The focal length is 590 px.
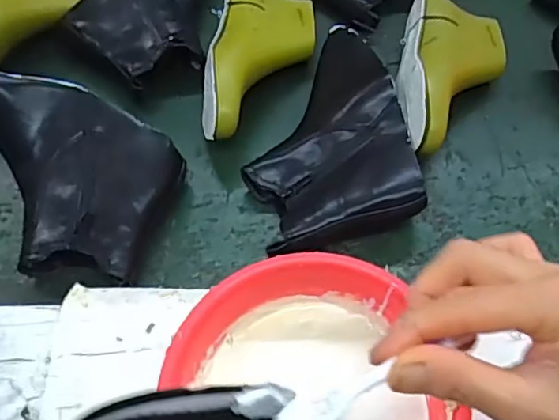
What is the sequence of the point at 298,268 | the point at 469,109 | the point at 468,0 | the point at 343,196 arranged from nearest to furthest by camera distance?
the point at 298,268 → the point at 343,196 → the point at 469,109 → the point at 468,0

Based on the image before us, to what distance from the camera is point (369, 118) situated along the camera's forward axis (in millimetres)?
571

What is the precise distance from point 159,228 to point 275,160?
4.92 inches

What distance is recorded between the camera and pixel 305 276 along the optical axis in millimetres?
416

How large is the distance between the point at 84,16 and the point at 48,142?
0.648 feet

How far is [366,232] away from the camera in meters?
0.547

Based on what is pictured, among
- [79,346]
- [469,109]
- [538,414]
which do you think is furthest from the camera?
[469,109]

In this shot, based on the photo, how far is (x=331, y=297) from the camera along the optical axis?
44.9cm

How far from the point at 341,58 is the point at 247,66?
100mm

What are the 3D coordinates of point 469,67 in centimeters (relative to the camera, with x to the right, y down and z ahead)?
(19.2, -14.4, 58.4)

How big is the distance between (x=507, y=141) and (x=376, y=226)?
0.188 m

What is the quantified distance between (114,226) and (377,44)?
36.8 cm

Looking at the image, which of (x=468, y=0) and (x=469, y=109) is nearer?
(x=469, y=109)

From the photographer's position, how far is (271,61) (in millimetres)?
626

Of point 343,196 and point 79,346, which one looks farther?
point 343,196

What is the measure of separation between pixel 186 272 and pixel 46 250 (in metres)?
0.118

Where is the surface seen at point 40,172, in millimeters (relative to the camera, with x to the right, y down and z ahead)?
(-216, -34, 549)

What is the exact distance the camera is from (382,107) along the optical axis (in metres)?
0.568

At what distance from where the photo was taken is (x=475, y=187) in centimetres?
57.9

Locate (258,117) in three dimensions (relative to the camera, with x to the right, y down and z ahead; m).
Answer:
(-0.022, -0.100, 0.641)

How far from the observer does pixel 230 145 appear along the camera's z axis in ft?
2.046

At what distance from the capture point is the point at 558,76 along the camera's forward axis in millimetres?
653

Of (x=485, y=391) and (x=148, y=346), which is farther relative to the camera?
(x=148, y=346)
